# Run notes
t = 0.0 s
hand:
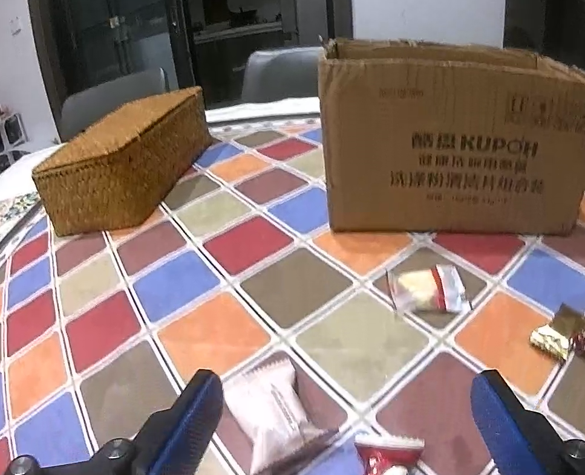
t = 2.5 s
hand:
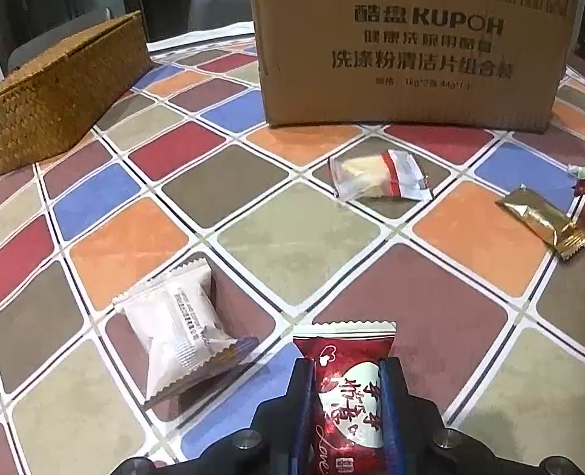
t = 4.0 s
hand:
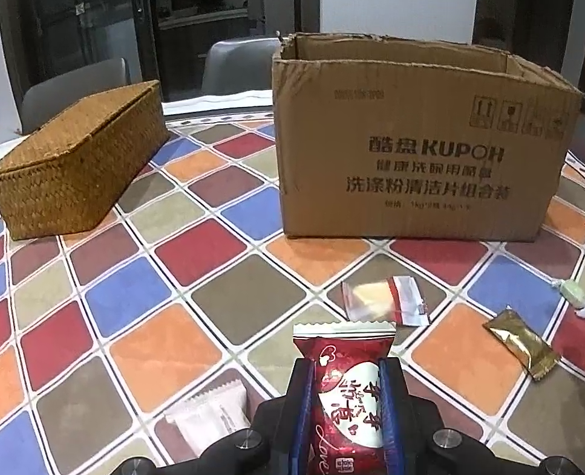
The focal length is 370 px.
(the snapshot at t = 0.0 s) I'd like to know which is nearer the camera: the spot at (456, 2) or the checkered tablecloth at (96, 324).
Looks like the checkered tablecloth at (96, 324).

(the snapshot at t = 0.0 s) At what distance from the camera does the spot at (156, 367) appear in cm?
Roughly 23.5 cm from the viewpoint.

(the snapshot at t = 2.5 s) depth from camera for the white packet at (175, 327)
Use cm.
13.3 cm or so.

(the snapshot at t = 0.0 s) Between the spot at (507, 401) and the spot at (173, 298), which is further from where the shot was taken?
The spot at (173, 298) sits farther back.

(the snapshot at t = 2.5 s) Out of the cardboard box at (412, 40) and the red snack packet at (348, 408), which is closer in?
the red snack packet

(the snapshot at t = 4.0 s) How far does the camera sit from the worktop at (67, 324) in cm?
Its depth is about 26.2 cm.

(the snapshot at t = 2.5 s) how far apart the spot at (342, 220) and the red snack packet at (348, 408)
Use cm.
I get 11.9 cm.

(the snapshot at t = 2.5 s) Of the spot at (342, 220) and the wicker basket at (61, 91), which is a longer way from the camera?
The wicker basket at (61, 91) is the more distant one.

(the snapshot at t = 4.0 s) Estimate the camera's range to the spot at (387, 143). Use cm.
The depth is 25.1 cm.

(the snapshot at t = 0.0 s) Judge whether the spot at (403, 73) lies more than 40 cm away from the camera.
no

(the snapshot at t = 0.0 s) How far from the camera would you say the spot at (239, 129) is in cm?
61.5 cm, roughly.

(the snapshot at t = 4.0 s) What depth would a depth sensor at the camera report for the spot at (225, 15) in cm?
Around 289.0 cm.

